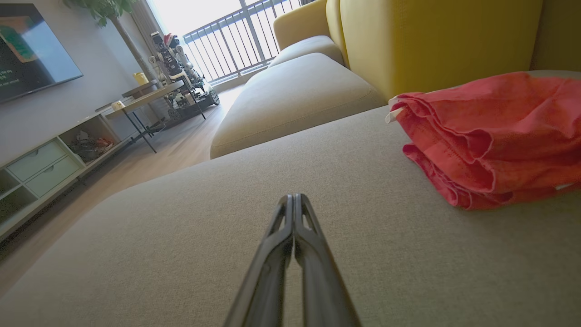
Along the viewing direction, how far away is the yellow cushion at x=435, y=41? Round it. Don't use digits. Forty-seven centimetres.
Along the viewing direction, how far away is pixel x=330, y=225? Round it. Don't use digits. Twenty-two centimetres.
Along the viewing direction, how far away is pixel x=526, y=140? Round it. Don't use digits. Seventeen centimetres.
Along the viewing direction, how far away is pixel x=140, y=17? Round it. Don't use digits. Three hundred nine centimetres.
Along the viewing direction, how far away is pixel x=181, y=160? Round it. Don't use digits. One hundred sixty-four centimetres.
